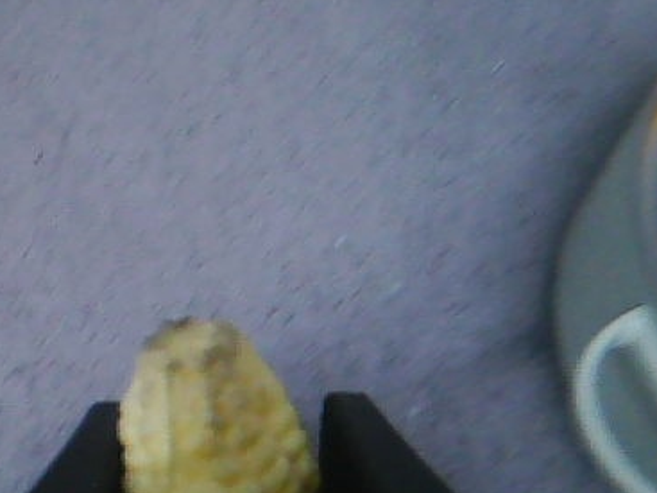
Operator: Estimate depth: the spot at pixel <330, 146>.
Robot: 47.4 centimetres
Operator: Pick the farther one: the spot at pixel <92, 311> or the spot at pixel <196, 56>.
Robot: The spot at pixel <196, 56>
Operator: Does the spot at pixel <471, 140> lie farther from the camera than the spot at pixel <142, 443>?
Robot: Yes
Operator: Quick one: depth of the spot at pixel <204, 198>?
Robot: 46.1 centimetres
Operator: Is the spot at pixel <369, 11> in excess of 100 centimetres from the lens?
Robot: No
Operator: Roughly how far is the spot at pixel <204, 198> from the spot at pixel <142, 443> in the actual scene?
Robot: 35.7 centimetres
